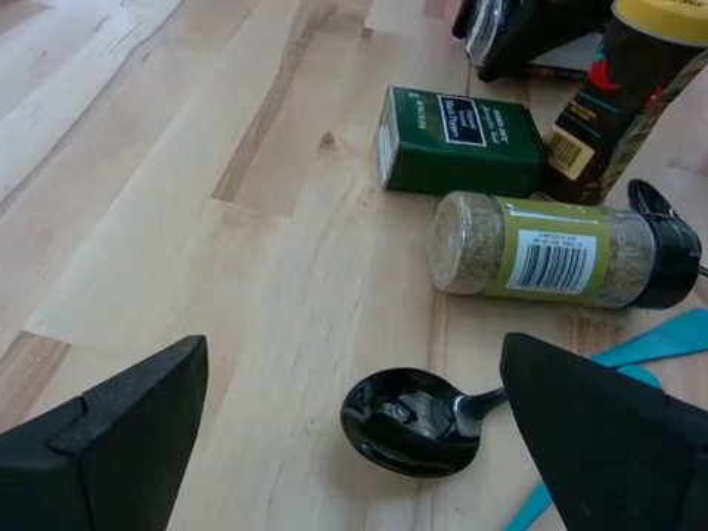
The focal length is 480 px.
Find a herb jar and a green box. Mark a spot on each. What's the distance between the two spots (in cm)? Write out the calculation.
Herb jar: at (601, 257), depth ≈ 19.5 cm
Green box: at (460, 142), depth ≈ 24.4 cm
Gap across the image ≈ 7.4 cm
Depth gap = 24.4 − 19.5 = 4.9 cm
Distance = √(gap across the image² + depth gap²) = √(7.4² + 4.9²) = 8.9 cm
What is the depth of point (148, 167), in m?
0.26
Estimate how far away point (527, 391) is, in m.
0.10
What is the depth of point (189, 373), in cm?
9.4
